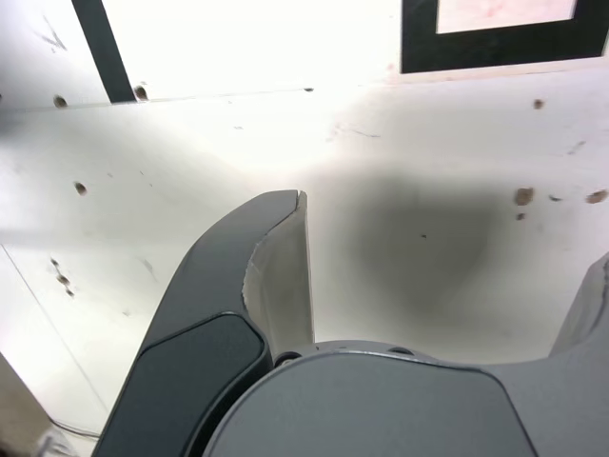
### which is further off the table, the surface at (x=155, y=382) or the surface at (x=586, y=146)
surface at (x=155, y=382)

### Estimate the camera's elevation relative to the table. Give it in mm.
226

